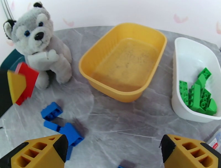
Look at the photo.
The yellow tray at <121, 95> appears at a camera distance of two hundred six millimetres.
The yellow tray at <121, 95> is positioned to the gripper's right.
Depth-wise, along the approach, the white tray at <190, 57> lies in front of the fingers by two hundred sixty-five millimetres.
To be aimed dead at the plush dog at <41, 44>, I should move in my camera view up.
According to the wrist camera, the white tray at <190, 57> sits relative to the claw's center line at twenty millimetres up.
Counting only the direction the gripper points, the plush dog at <41, 44> is ahead of the jaw tips by one hundred forty-eight millimetres.
